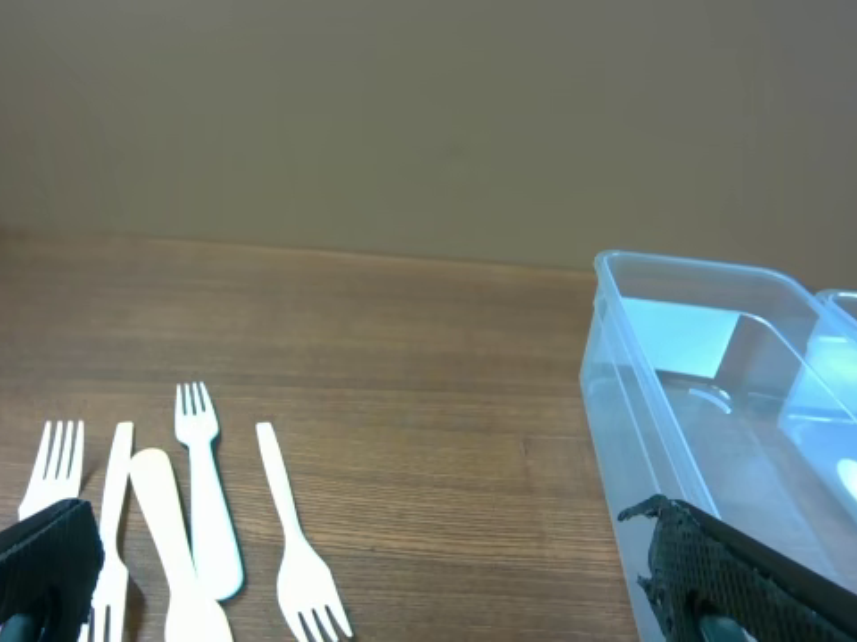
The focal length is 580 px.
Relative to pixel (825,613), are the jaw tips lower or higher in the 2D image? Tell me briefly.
In the 2D image, the jaw tips appear higher than pixel (825,613).
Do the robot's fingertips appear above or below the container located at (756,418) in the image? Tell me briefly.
In the image, the robot's fingertips are below the container located at (756,418).
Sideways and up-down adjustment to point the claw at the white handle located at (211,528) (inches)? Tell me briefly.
3in to the left and 6in down, roughly.
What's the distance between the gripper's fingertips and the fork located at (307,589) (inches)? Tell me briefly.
Around 8in, I'd say.
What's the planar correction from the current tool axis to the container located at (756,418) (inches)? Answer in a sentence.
Move the gripper 11in to the right and 7in down.
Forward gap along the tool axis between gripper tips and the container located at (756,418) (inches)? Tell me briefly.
Still 11in.
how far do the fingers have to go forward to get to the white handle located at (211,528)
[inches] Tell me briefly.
6in more.
